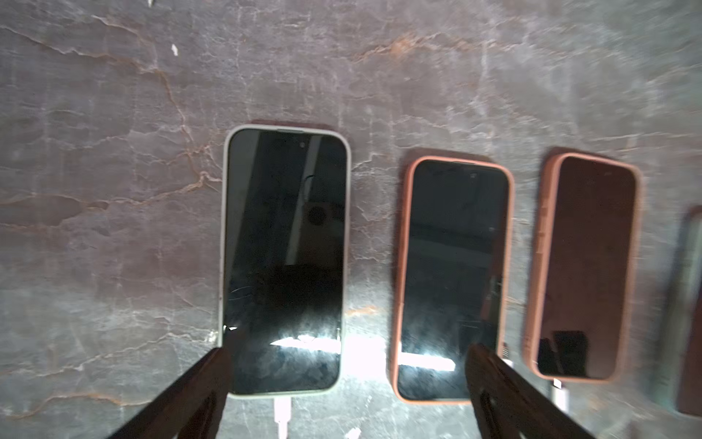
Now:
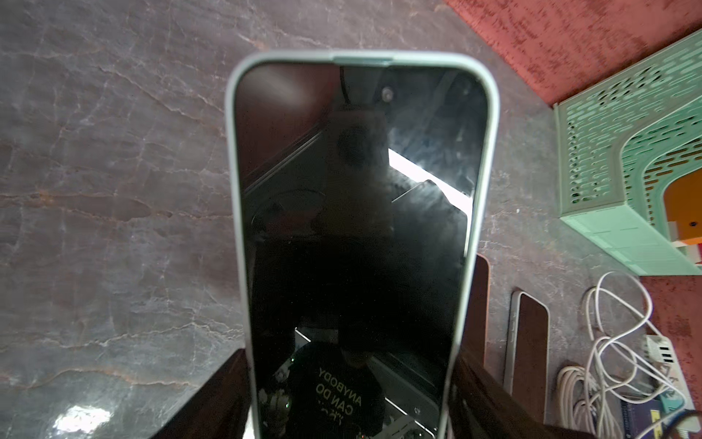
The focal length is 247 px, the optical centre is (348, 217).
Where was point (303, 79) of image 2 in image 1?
moved
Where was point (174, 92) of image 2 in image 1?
[59, 23]
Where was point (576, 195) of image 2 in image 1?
out of view
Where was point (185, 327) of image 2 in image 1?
[162, 339]
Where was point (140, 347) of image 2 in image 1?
[118, 367]
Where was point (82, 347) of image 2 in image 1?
[59, 374]
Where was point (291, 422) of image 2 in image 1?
moved
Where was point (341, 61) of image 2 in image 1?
moved
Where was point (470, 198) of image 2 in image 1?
moved
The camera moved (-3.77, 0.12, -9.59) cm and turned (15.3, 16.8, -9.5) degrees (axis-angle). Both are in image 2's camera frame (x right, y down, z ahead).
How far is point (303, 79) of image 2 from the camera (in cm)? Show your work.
Match in image 1: it moved, so can't triangulate
Estimated depth ≈ 6.8 cm
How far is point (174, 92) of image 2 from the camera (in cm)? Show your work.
Match in image 1: (59, 23)
Lens distortion: small, but non-square pixels can throw off triangulation
Estimated depth ≈ 21.2 cm
